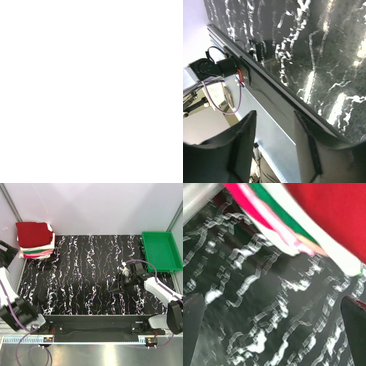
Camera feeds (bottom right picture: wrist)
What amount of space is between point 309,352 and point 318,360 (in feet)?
0.114

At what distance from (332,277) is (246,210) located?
0.258 meters

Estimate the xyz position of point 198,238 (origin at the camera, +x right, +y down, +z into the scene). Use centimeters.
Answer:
(-12.2, -5.8, 38.4)

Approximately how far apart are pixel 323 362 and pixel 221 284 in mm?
291

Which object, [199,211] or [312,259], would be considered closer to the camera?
[199,211]

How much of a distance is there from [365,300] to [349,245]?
0.309m

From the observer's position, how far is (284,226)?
401 millimetres

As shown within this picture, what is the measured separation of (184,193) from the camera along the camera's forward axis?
372 mm

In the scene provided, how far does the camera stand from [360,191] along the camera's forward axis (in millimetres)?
323

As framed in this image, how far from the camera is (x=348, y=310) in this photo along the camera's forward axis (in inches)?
5.52

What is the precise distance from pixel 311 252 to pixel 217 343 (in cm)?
23.9

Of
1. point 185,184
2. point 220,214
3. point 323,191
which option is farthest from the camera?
point 220,214

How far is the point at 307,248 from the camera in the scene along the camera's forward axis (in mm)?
453

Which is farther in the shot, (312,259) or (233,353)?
(312,259)

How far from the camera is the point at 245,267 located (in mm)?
428

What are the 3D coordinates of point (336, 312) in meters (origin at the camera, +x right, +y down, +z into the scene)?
(0.143, 0.088, 0.552)

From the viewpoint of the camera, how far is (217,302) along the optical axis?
399 mm

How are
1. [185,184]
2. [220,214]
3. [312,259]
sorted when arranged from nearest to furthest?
[185,184], [220,214], [312,259]

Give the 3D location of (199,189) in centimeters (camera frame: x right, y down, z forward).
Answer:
(-12.2, -13.8, 38.5)

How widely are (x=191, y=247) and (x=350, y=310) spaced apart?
0.304 m

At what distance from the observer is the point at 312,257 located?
515mm

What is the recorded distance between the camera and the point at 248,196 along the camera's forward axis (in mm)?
373

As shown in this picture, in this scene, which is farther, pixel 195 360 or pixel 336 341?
pixel 336 341
